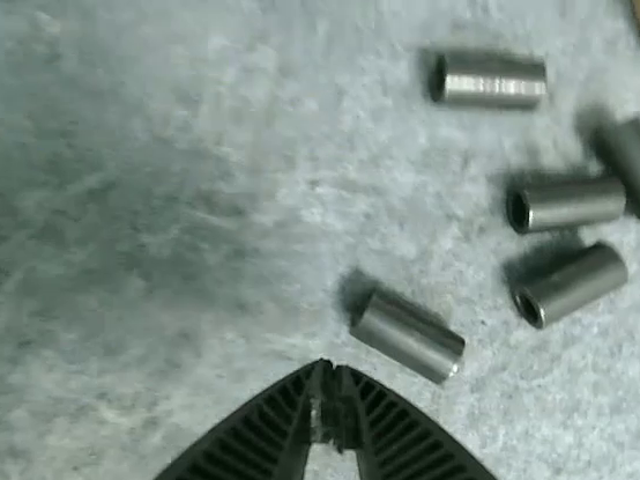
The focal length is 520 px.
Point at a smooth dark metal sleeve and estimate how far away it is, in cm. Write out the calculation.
Pixel: (590, 201)
Endpoints: (563, 183), (569, 226)
Span in pixels = √((569 − 563)² + (226 − 183)²) = 43 px
Actual span ≈ 1.4 cm
Distance from the camera = focal length × actual span ÷ span in pixels = 520 × 1.4 ÷ 43 = 16.9 cm
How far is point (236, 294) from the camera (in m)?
0.165
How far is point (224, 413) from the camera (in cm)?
16.3
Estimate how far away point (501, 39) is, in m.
0.182
